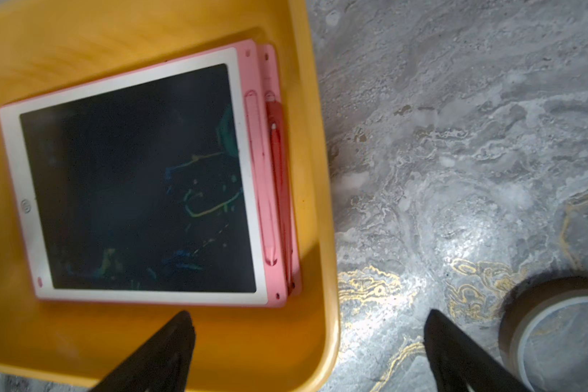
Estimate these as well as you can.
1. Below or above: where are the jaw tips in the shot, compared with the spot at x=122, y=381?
above
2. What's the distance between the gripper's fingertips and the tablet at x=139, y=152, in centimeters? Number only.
19.5
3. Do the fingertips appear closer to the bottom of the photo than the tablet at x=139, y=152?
yes
